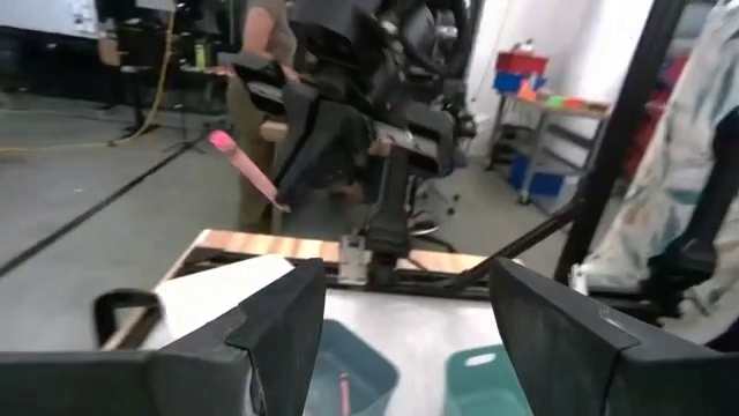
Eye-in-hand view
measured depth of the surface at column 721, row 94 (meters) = 2.035
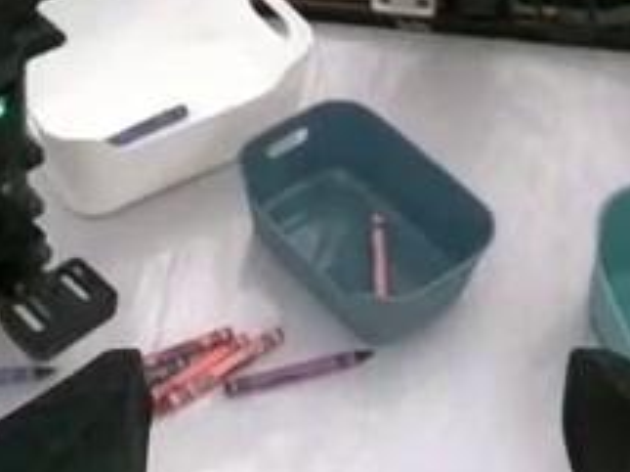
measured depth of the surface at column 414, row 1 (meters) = 0.779
